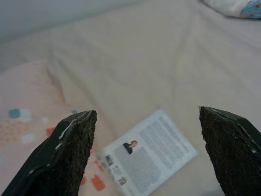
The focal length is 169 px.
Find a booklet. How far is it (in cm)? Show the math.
Pixel: (150, 152)
Edges: (127, 132), (167, 179)
Size in the image = sqrt((167 - 127)^2 + (179 - 132)^2) = 62 px
Real size: about 13.9 cm
Depth = focal length * real size / size in the image = 169 * 13.9 / 62 = 37.9 cm
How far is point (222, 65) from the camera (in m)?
0.528
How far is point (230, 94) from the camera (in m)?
0.464
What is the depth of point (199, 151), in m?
0.392
